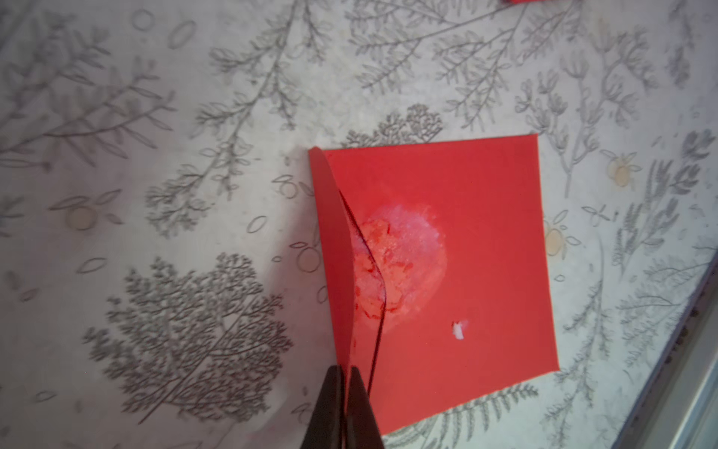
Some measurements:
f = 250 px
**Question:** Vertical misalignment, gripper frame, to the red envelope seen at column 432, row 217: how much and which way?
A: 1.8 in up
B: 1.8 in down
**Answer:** A

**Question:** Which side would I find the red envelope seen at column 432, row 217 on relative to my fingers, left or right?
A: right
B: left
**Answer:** A

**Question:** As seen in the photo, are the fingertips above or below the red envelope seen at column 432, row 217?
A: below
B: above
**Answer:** A

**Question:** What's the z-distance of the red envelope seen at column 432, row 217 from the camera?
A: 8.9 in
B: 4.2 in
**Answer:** B

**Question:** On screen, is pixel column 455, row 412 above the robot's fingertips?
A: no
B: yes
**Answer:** A

